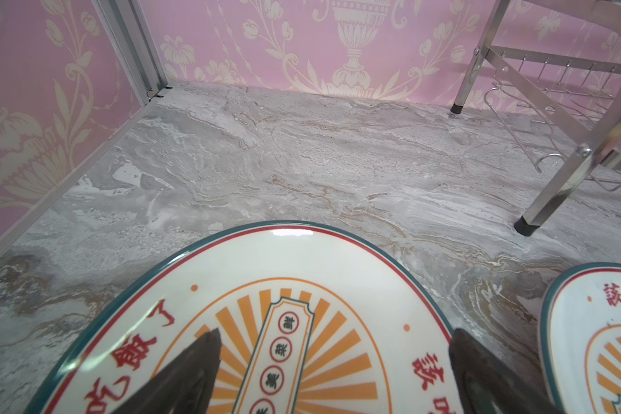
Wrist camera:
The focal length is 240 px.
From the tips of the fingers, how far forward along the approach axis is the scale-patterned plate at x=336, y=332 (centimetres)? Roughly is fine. 4 cm.
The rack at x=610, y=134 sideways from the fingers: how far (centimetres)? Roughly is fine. 19 cm right.
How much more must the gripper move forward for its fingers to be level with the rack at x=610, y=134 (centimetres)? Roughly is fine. 10 cm.
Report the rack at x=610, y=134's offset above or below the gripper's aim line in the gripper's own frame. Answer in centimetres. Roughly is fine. 6 cm up.
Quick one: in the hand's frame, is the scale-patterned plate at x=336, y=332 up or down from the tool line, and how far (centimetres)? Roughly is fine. 4 cm down.
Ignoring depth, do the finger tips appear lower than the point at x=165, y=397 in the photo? No.
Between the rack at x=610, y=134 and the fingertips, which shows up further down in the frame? The fingertips.
